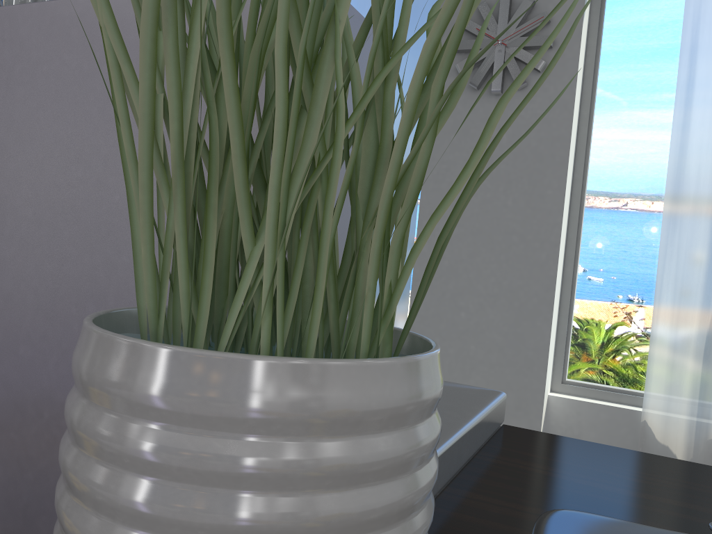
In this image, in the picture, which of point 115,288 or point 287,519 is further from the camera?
point 115,288

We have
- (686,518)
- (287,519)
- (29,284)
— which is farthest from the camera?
(686,518)

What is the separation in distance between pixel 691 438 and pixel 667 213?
1.05 m

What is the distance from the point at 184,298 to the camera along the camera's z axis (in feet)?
0.71

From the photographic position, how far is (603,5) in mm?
3237

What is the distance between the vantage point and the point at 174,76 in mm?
200

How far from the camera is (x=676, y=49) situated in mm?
3104

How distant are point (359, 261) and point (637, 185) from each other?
330 cm

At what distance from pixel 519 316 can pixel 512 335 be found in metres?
0.10

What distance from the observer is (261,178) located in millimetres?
285

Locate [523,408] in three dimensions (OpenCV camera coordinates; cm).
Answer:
(84, 71, 311)

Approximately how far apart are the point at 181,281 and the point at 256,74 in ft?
0.25

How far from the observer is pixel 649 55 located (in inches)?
124

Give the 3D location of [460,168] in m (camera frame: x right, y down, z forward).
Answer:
(0.55, -0.52, 3.27)

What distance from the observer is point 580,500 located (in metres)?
0.77

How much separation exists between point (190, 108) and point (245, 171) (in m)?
0.03

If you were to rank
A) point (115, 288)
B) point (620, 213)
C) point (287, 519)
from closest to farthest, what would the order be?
point (287, 519)
point (115, 288)
point (620, 213)

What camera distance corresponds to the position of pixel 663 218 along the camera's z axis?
295cm

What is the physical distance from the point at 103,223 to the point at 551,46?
3080 millimetres

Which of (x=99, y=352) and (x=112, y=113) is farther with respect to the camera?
(x=112, y=113)

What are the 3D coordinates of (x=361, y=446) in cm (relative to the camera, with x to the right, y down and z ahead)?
(0, 6, 20)

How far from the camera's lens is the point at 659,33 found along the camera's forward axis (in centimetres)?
314
